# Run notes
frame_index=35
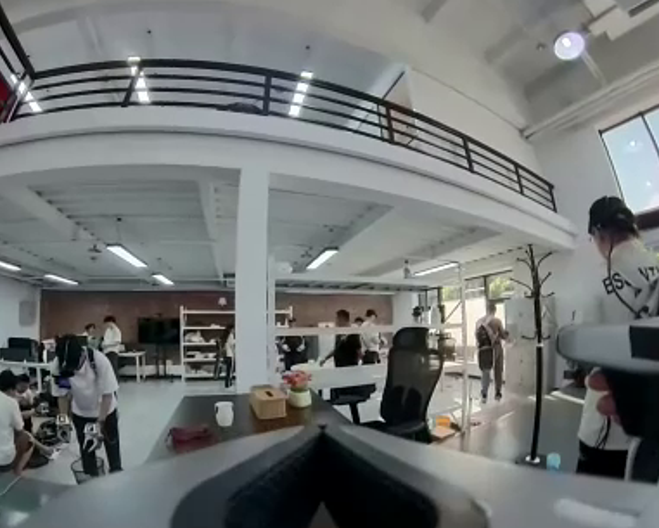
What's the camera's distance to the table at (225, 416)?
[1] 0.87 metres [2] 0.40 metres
1
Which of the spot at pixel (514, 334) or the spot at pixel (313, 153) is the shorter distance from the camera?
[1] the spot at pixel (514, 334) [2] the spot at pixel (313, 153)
2
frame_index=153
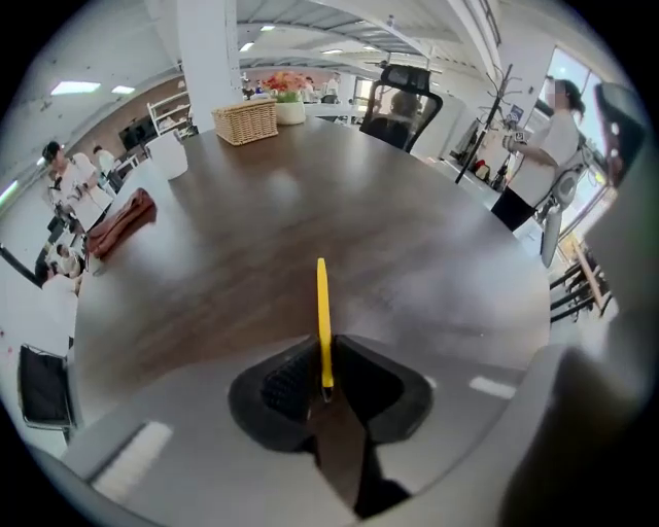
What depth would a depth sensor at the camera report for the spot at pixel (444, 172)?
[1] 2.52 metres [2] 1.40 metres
1
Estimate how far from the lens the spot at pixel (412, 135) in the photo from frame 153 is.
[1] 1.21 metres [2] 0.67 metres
2
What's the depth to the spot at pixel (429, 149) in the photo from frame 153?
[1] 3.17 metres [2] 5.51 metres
1
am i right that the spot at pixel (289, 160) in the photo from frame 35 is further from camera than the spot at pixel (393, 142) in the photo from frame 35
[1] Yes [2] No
2
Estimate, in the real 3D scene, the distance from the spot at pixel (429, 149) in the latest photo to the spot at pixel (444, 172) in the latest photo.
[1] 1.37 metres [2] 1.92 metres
1
